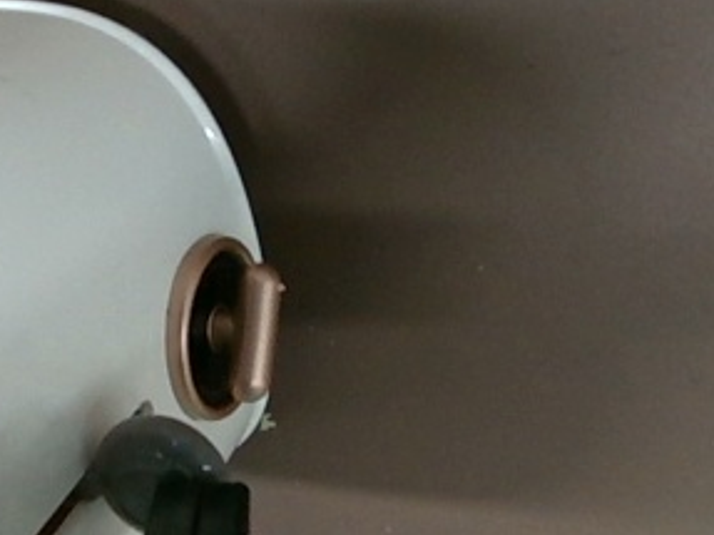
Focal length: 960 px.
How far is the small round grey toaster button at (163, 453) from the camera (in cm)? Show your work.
Actual size ≈ 1.9 cm
Edge pixels: (104, 499), (195, 429)
Apparent size = √((195 − 104)² + (499 − 429)²) = 115 px
Depth = focal length × actual size / apparent size = 960 × 1.9 / 115 = 15.9 cm
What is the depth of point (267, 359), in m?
0.206
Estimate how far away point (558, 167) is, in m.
0.211
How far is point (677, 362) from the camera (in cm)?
22.0
